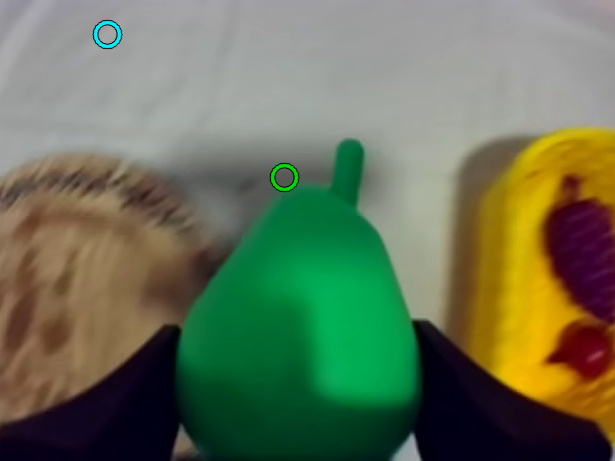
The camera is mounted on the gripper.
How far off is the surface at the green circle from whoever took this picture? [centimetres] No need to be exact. 37 centimetres
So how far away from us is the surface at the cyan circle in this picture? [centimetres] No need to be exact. 37 centimetres
